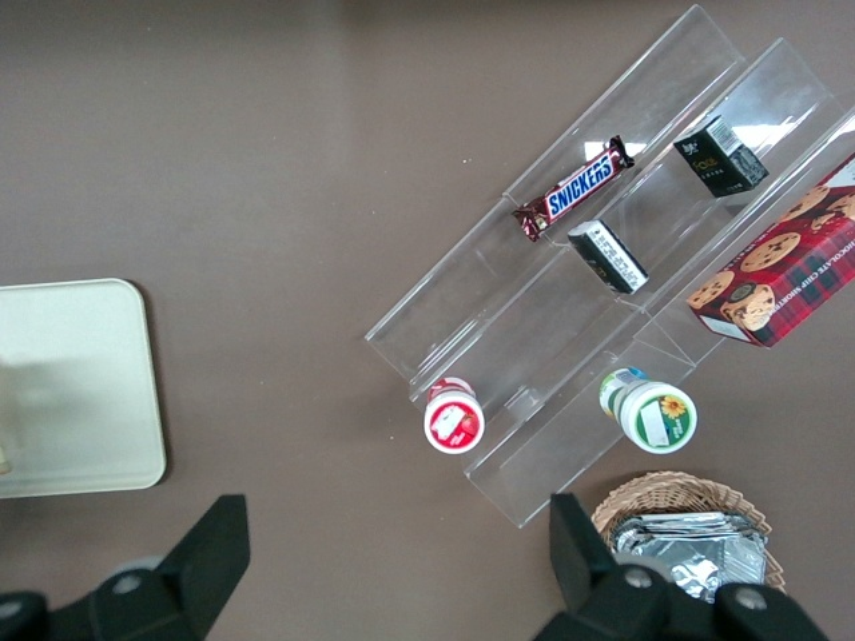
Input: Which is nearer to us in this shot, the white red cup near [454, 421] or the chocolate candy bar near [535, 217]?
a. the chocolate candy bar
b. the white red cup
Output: b.
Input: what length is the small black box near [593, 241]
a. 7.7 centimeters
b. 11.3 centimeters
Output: a.
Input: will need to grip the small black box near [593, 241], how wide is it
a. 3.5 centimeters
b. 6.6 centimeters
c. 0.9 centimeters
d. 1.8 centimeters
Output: a.
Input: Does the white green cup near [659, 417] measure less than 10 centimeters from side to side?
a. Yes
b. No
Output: a.
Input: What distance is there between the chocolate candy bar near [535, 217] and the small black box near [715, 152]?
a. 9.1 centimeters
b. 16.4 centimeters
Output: b.
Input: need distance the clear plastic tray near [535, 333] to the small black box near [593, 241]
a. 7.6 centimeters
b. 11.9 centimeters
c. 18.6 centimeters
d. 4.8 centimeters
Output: c.
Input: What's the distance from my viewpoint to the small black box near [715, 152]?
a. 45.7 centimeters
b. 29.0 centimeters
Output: a.
